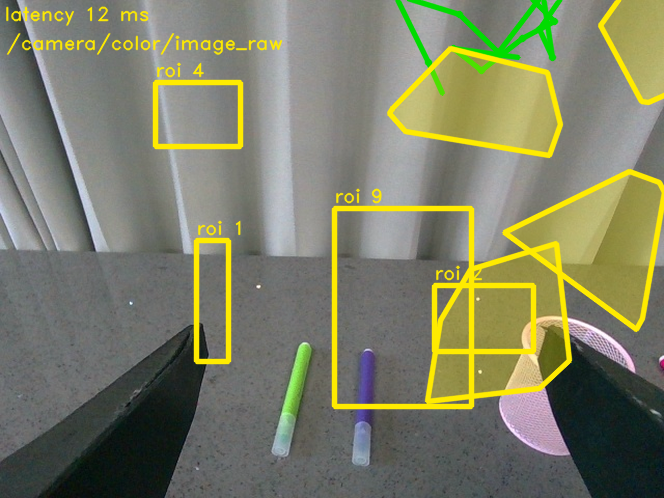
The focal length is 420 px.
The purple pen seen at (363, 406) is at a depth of 40.5 centimeters.
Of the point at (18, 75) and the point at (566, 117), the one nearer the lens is the point at (18, 75).
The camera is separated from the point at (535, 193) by 64.4 centimeters.
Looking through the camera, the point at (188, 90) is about 51.5 centimeters away.
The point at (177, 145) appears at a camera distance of 54.4 centimeters.
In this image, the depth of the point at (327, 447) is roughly 37.6 centimeters.
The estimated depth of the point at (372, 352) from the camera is 46.5 centimeters.
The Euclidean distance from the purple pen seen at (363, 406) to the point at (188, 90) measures 42.6 centimeters.
